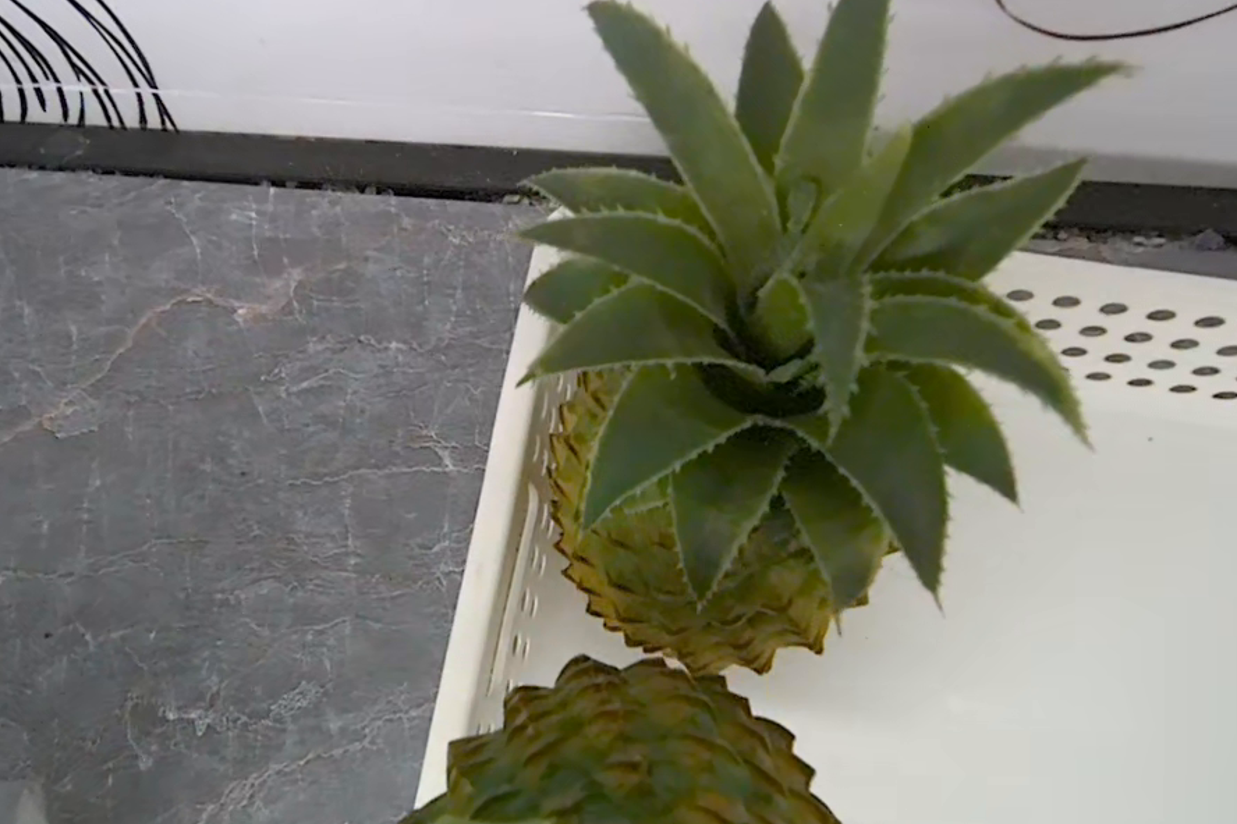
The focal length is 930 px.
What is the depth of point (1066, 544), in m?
0.350
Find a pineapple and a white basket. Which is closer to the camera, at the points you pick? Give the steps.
Pineapple: at (775, 316), depth ≈ 16.4 cm
White basket: at (1184, 780), depth ≈ 32.5 cm
Depths: 16.4 < 32.5
Closer to the camera: pineapple
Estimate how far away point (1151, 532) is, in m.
0.348
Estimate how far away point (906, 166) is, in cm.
14.5
